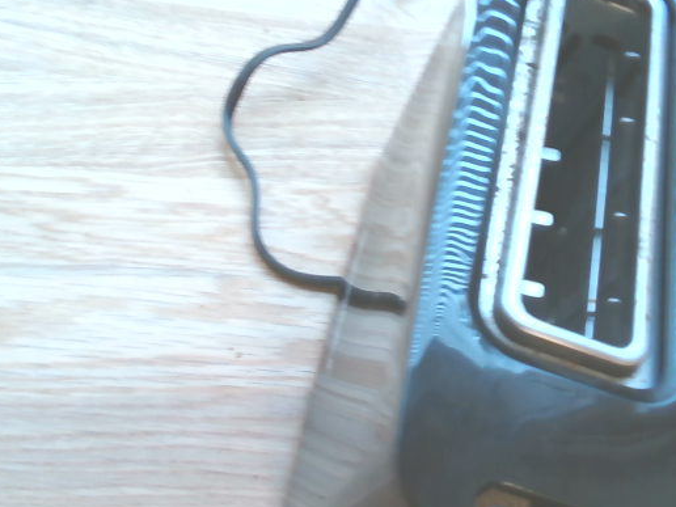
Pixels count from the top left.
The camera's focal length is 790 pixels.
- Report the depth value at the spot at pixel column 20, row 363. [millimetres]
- The spot at pixel column 20, row 363 sits about 311 millimetres away.
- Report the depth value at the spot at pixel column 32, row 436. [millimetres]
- The spot at pixel column 32, row 436 sits about 301 millimetres away.
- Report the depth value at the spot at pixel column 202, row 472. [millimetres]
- The spot at pixel column 202, row 472 sits about 310 millimetres away.
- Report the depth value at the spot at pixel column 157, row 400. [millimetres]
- The spot at pixel column 157, row 400 sits about 317 millimetres away.
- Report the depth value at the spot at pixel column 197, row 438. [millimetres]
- The spot at pixel column 197, row 438 sits about 315 millimetres away.
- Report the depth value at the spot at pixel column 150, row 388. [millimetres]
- The spot at pixel column 150, row 388 sits about 318 millimetres away.
